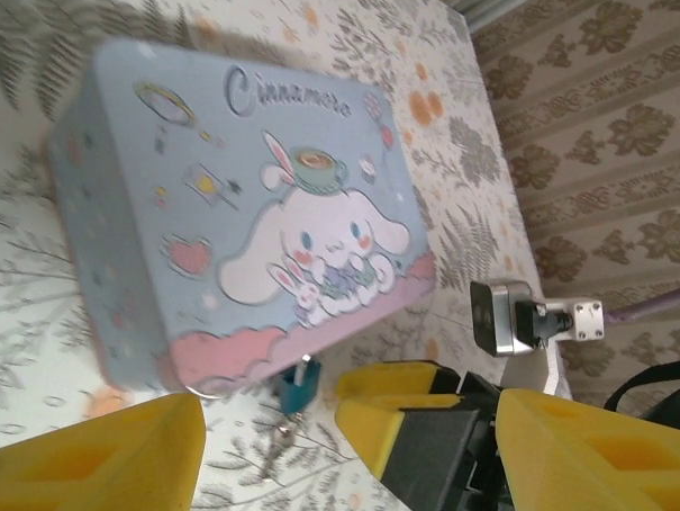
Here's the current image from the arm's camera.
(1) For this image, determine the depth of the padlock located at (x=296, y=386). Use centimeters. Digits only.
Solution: 23.5
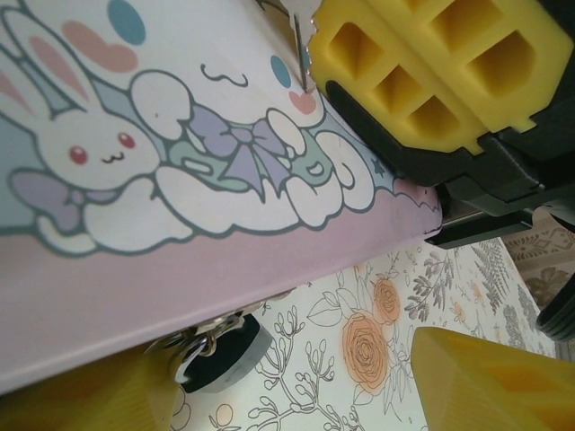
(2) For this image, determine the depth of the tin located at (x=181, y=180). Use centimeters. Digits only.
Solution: 5.4
